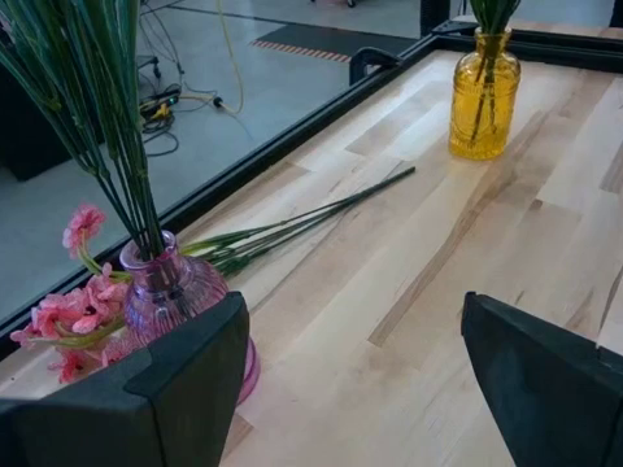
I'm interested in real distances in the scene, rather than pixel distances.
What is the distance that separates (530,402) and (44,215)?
234.8cm

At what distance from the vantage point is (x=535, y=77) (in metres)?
0.589

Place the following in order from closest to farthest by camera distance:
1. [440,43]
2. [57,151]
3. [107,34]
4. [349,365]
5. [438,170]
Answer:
[107,34] → [349,365] → [438,170] → [440,43] → [57,151]

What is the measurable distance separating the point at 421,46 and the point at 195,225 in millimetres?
497

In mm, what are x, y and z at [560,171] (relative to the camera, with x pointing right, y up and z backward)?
(255, 63, -423)

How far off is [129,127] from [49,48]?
3.7cm

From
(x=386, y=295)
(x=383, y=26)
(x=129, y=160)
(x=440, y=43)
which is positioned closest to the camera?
(x=129, y=160)

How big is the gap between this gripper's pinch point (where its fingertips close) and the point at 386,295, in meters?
0.235

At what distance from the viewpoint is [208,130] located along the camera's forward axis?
96.85 inches

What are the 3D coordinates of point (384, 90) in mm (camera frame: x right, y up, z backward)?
(108, 211, -617)

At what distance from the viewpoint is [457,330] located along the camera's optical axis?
0.999 ft

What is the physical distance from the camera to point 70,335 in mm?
295

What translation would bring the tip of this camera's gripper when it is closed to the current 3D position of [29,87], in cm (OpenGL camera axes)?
(-12.5, 7.8, -6.0)

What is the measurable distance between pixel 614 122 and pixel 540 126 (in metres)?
0.080

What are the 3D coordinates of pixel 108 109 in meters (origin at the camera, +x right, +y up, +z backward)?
(-0.081, 0.049, -0.169)

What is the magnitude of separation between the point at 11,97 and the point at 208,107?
103.0 cm

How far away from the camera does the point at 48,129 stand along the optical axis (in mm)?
2266

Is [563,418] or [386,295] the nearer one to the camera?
[563,418]

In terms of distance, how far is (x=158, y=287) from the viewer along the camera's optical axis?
0.224 meters

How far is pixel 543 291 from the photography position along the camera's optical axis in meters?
0.319

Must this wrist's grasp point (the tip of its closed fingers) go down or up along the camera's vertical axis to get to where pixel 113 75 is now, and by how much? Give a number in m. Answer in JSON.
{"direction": "up", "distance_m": 0.078}

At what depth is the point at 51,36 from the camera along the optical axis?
15.3 cm

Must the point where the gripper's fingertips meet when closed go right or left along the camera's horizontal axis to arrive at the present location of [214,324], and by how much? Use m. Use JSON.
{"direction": "left", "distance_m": 0.032}

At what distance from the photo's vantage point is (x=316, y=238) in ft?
1.310

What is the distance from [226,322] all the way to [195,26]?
452.5 cm

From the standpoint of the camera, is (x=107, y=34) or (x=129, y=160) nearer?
(x=107, y=34)

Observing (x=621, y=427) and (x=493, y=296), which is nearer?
(x=621, y=427)
